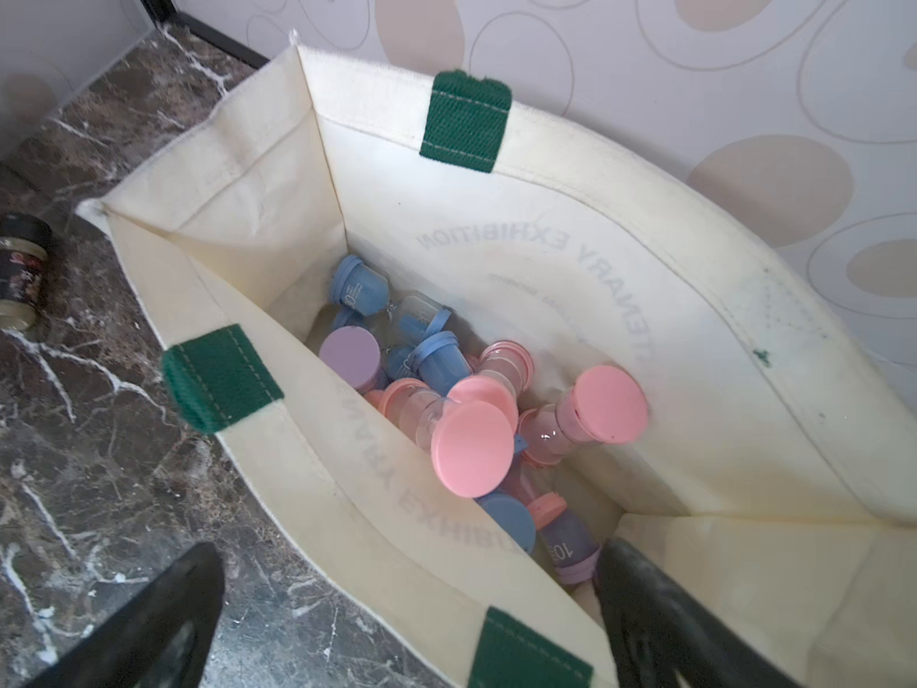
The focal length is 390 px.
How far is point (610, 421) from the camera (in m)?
0.216
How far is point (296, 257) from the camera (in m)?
0.280
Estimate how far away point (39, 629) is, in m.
0.308
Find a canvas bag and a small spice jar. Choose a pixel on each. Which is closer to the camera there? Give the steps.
Canvas bag: at (786, 488), depth ≈ 17.0 cm
Small spice jar: at (22, 242), depth ≈ 38.3 cm
Compare the depths: 17.0 < 38.3
Answer: canvas bag
